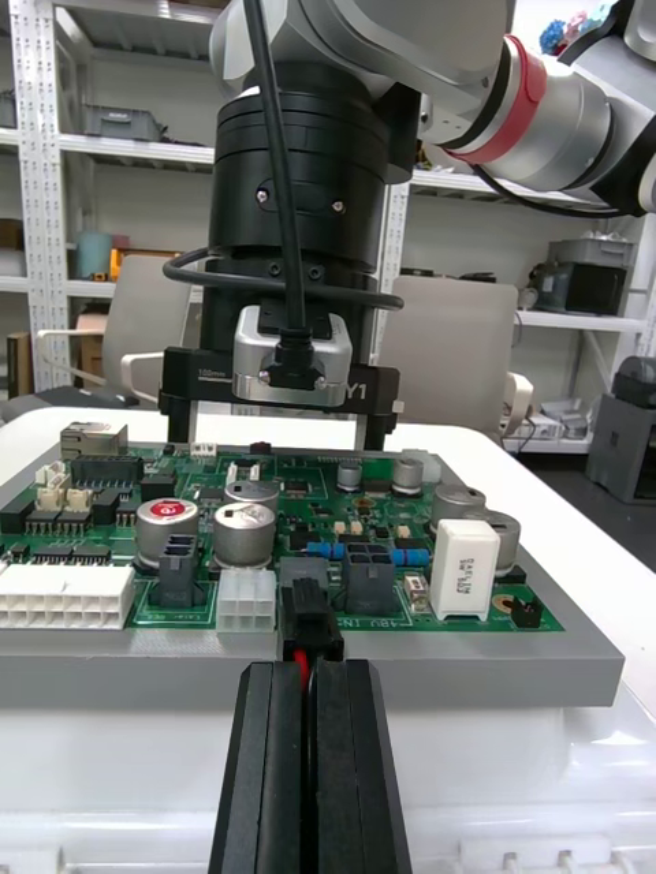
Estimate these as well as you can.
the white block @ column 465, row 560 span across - 1.6 centimetres
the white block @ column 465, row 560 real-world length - 2.5 centimetres
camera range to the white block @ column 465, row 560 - 14.0 centimetres
